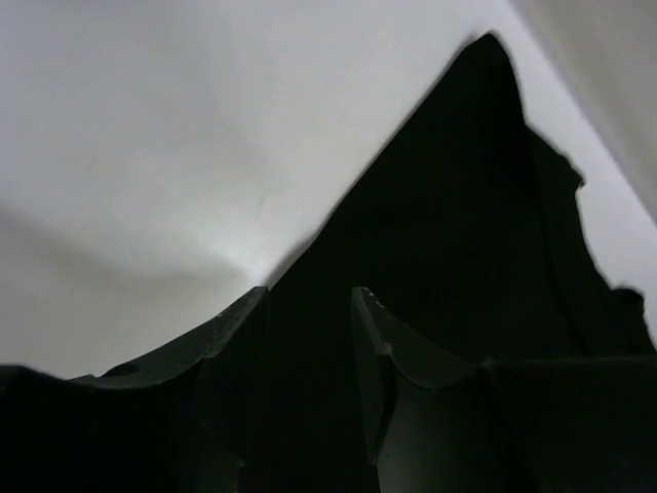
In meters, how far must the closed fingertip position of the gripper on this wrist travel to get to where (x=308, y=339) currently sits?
0.079

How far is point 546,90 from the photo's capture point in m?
0.329

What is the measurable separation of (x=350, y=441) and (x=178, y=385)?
0.203 m

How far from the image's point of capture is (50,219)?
0.161 metres

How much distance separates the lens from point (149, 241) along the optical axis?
0.592ft

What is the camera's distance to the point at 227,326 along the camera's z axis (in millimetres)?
104

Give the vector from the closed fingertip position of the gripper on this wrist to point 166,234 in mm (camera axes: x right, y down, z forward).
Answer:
(-66, -25, 35)

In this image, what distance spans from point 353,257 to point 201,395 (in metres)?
0.167

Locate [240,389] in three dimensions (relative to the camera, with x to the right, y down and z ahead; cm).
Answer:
(-2.1, 3.7, 10.6)

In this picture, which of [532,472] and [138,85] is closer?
[532,472]

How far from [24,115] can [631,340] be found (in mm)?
525

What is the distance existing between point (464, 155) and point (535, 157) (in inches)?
2.98

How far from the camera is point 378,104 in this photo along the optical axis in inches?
9.51

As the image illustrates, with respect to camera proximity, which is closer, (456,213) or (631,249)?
(456,213)

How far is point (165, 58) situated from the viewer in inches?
7.11

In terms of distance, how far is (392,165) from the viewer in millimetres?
247

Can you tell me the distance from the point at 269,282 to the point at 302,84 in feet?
0.354

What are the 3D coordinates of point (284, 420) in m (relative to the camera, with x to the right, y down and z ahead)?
(-0.020, 0.091, 0.216)

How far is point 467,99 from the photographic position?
0.902 ft

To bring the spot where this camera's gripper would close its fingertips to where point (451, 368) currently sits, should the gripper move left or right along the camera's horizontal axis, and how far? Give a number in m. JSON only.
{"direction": "right", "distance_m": 0.028}

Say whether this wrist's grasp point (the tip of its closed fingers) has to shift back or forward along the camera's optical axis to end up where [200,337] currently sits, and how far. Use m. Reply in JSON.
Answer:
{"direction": "back", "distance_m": 0.054}

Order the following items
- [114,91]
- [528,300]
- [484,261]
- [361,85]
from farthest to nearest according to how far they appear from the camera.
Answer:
1. [528,300]
2. [484,261]
3. [361,85]
4. [114,91]

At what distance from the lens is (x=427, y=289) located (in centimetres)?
26.6

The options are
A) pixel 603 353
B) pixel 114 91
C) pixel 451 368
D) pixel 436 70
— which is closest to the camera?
pixel 451 368

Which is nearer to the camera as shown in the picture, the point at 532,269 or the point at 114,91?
the point at 114,91

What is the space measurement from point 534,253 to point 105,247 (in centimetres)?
30.7

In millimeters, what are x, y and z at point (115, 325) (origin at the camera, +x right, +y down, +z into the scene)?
(-90, 32, 175)
